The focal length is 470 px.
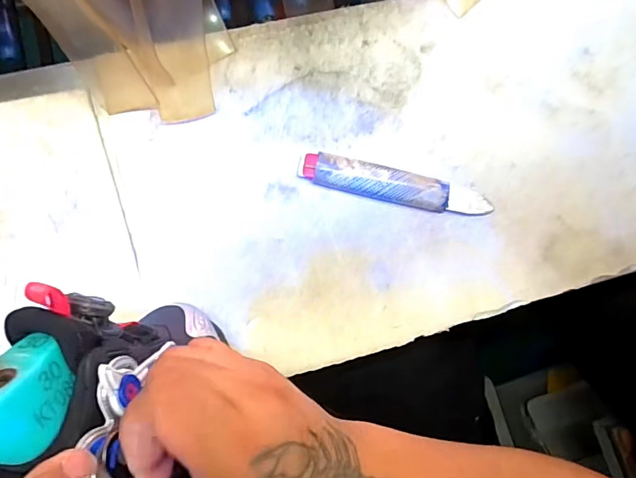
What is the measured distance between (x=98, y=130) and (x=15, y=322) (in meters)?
0.21

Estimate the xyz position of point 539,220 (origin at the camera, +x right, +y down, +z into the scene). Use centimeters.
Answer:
(19.5, -1.6, 41.2)

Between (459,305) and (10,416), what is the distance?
317mm

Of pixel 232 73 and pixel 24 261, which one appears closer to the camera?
pixel 24 261

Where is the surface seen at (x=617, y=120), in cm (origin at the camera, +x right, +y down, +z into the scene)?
(27.4, -10.8, 42.7)

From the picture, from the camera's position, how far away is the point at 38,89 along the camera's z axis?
15.33 inches

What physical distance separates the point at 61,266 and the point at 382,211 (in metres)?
0.26

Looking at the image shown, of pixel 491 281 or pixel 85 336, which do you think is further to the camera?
pixel 491 281

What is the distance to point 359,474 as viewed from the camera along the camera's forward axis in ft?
0.75

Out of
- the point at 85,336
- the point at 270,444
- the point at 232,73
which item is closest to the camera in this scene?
the point at 270,444

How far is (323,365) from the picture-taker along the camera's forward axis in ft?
1.23

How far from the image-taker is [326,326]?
0.38 meters

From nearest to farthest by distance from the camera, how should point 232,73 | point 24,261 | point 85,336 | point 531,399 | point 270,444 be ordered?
point 270,444 < point 85,336 < point 24,261 < point 232,73 < point 531,399

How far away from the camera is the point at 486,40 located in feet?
1.41

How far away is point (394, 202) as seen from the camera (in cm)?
39.3

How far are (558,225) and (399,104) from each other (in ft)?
0.58

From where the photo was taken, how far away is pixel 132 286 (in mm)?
371

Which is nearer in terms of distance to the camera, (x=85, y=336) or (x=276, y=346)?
(x=85, y=336)

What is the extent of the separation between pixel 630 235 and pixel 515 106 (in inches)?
6.00

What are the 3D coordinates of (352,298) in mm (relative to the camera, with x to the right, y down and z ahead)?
(29, 49, 386)

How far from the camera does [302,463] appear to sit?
20.4cm

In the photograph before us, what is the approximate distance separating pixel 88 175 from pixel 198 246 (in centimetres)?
10.6

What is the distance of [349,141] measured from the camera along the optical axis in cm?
40.3
